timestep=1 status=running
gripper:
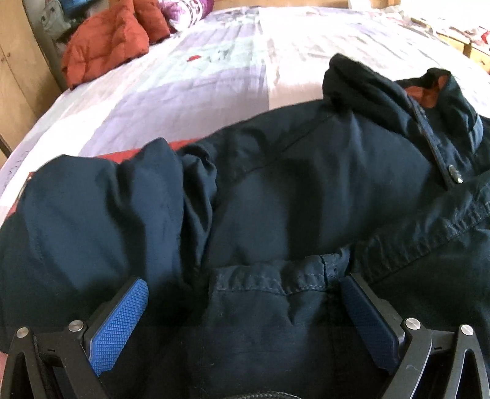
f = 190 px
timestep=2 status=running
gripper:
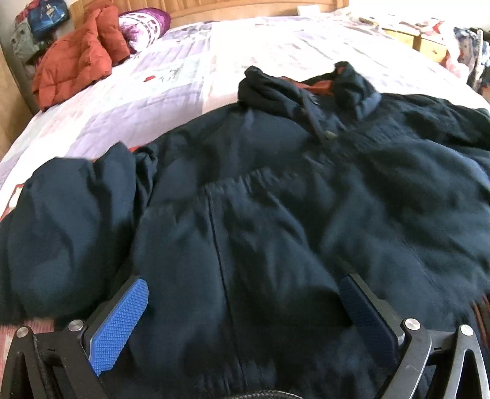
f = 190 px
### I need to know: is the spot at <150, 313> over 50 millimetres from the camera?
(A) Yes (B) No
(A)

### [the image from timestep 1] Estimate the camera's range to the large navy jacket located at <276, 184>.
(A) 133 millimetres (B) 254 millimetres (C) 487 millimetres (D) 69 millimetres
(A)

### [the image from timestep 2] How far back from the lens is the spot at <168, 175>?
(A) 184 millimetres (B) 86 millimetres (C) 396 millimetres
(A)

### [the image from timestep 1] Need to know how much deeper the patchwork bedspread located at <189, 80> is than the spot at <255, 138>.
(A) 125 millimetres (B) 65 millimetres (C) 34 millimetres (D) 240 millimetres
(A)

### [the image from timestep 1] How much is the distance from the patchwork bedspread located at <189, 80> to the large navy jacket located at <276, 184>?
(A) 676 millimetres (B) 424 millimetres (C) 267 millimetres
(C)

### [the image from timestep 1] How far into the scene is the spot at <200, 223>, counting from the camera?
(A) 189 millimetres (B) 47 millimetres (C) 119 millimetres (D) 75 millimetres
(C)

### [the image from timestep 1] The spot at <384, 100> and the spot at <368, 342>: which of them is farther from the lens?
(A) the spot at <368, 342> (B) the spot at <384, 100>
(B)

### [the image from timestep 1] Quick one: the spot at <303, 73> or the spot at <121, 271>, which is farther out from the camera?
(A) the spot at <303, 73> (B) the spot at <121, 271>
(A)

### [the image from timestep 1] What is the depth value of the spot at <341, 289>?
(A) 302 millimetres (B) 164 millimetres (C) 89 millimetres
(C)

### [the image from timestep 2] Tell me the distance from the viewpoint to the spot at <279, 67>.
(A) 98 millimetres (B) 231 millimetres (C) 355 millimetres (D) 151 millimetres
(C)

